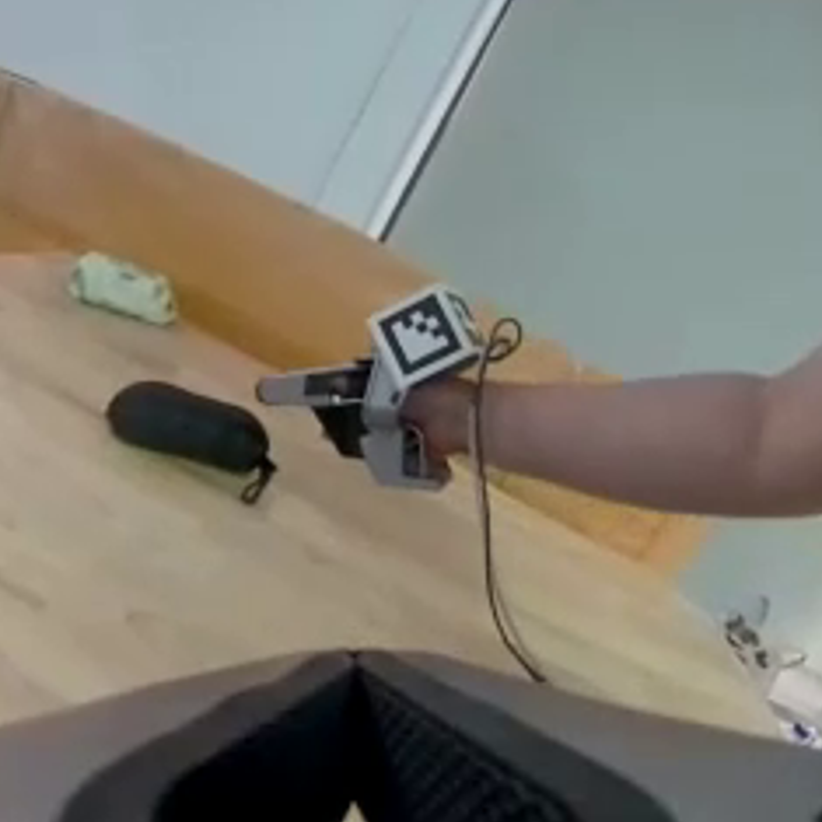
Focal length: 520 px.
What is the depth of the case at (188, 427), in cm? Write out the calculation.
Real size ~ 17.4 cm
Opposite edges: (116, 394), (274, 468)
Apparent size = sqrt((274 - 116)**2 + (468 - 394)**2) = 174 px
Distance = focal length * real size / apparent size = 520 * 17.4 / 174 = 52.0 cm
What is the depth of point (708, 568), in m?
1.110
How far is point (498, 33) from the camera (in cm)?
91.2
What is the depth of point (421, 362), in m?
0.412
